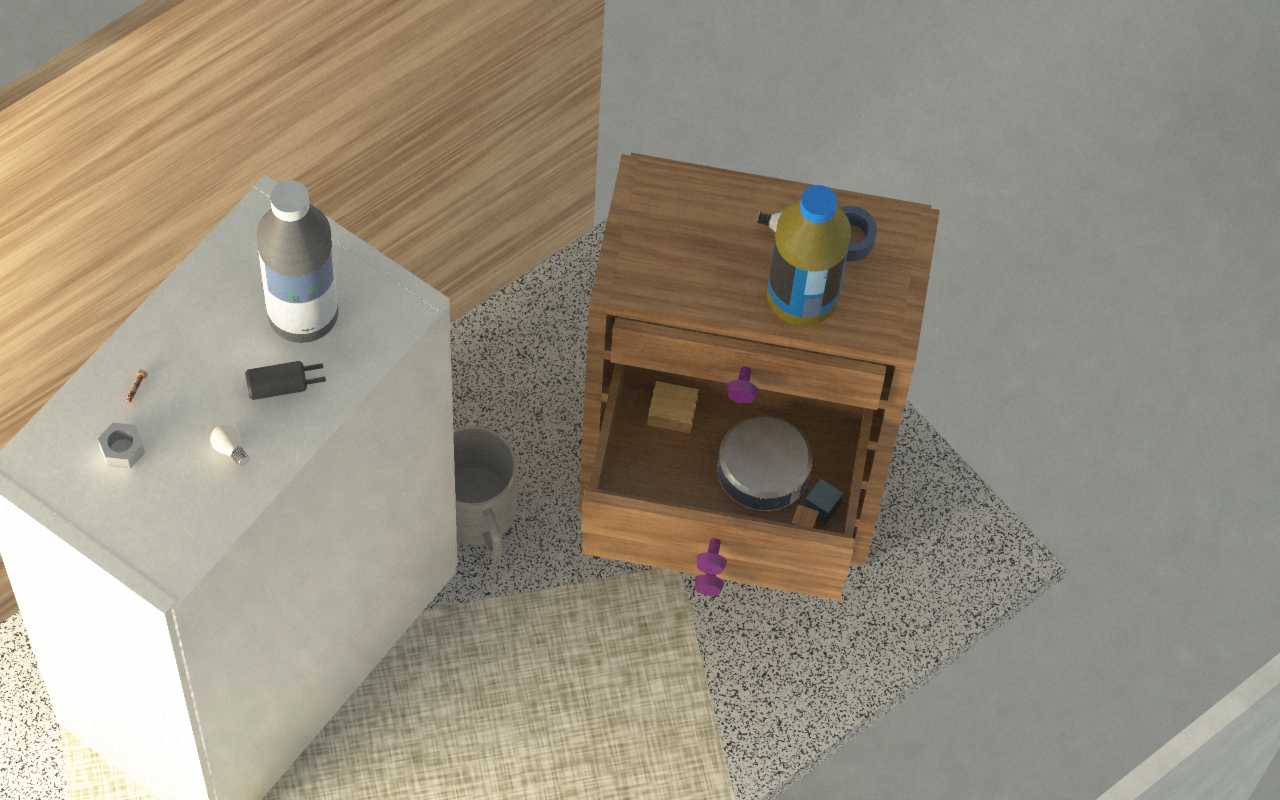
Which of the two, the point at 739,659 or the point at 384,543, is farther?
the point at 739,659

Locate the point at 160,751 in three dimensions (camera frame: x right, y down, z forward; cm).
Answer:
(-43.5, 31.9, 276.8)

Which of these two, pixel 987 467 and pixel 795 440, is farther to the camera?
pixel 987 467

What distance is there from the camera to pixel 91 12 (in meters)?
4.302

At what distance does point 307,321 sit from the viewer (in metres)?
2.516

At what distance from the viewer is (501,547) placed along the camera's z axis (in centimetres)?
298.7

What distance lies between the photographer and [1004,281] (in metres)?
4.153

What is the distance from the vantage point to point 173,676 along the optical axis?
8.356 feet

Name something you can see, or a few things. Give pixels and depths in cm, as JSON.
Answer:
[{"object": "nut", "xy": [116, 435], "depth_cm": 248.8}]

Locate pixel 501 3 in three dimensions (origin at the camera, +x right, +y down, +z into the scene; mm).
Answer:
(-140, -401, 3085)

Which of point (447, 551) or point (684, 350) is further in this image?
point (447, 551)

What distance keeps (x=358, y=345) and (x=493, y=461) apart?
0.535 meters

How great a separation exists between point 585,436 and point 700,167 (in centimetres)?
30.9

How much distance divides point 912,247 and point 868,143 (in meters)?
1.531

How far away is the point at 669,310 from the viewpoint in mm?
2696

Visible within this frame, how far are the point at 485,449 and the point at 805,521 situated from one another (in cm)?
42.3

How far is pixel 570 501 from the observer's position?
10.097 feet

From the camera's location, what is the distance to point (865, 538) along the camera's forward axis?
9.853 ft
